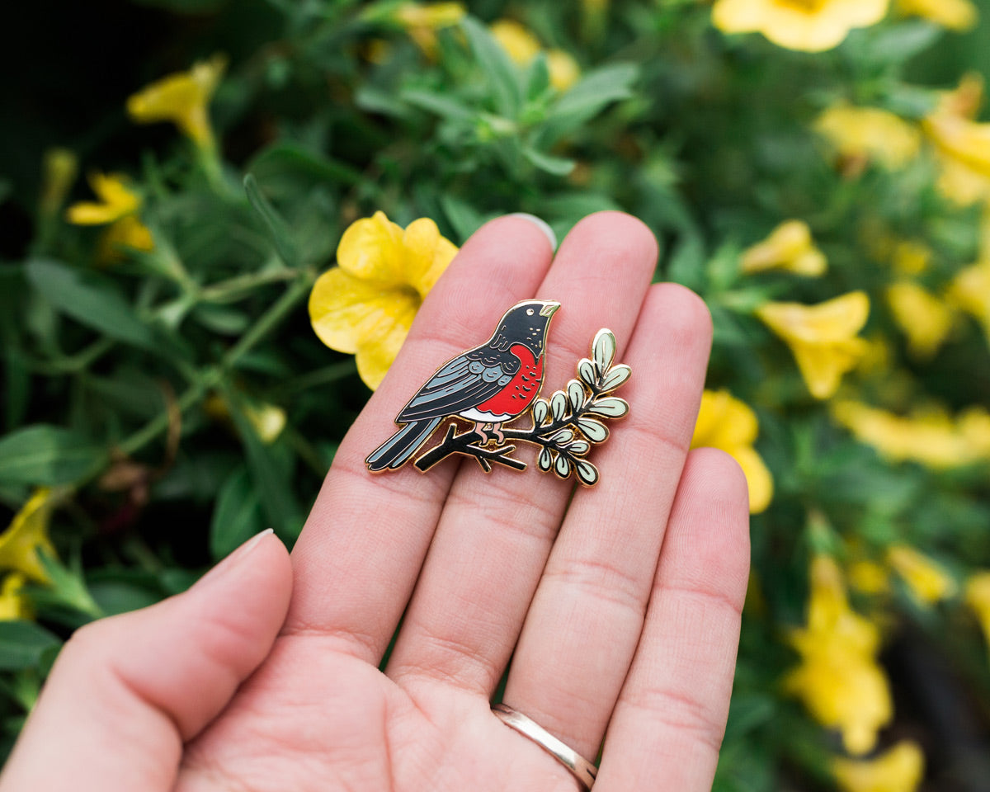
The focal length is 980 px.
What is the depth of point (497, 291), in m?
0.15
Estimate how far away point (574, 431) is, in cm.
14.7
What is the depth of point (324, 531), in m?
0.14
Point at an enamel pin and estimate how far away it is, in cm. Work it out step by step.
Pixel: (509, 399)
Edge pixels: (365, 460), (629, 371)
Size in the image = √((629 - 365)² + (460 - 371)²) = 279 px
True size ≈ 4.2 cm
Distance from the camera = focal length · true size / size in the image = 980 · 4.2 / 279 = 14.8 cm
